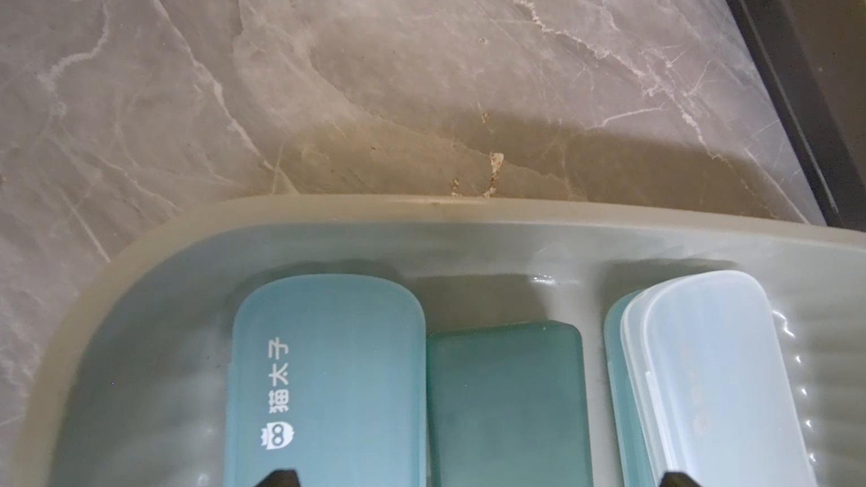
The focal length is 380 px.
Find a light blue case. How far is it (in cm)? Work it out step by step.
Location: (324, 412)
Endpoints: (226, 451), (425, 449)
Size in pixels = sqrt((425 - 226)**2 + (451 - 449)**2) = 199 px
Actual size ~ 7.4 cm
Distance = focal length * actual size / size in pixels = 380 * 7.4 / 199 = 14.1 cm
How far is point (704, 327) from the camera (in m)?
0.178
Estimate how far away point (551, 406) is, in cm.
16.5
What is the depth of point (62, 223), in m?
0.153
